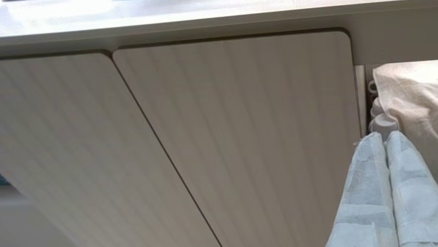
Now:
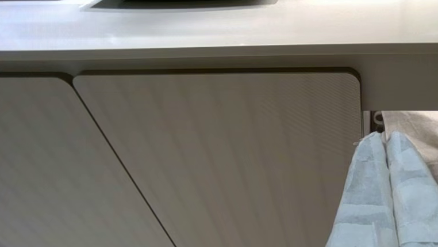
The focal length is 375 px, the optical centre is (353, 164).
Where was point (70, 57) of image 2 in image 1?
[109, 34]
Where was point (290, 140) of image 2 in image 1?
[295, 96]
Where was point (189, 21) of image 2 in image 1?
[205, 0]
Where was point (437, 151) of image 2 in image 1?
[425, 110]
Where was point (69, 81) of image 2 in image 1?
[110, 56]
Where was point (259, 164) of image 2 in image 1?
[270, 121]
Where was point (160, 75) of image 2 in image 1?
[185, 44]
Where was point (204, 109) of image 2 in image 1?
[222, 72]
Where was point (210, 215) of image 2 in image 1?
[229, 174]
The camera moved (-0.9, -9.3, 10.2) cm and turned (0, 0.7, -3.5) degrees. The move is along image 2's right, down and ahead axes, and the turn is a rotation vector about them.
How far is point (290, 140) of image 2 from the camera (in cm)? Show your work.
Match in image 1: (295, 96)
Lens distortion: small
Without the rotation = (295, 96) rotated by (0, -0.7, 3.5) degrees = (295, 92)
Parallax in y = 92 - 140 = -48 px
Pixels from centre = 92 - 164 = -72 px
Depth = (focal length × move down - pixels from centre × move ahead) / parallax = (375 × (-9.3) - (-72) × 10.2) / (-48) = (-3487.5 - (-734.4)) / (-48) = -2753.1 / (-48) = 57.4 cm
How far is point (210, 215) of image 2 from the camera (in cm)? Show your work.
Match in image 1: (229, 174)
Lens distortion: small
Without the rotation = (229, 174) rotated by (0, -0.7, 3.5) degrees = (224, 166)
Parallax in y = 166 - 215 = -49 px
Pixels from centre = 166 - 164 = 2 px
Depth = (focal length × move down - pixels from centre × move ahead) / parallax = (375 × (-9.3) - 2 × 10.2) / (-49) = (-3487.5 - 20.4) / (-49) = -3507.9 / (-49) = 71.6 cm
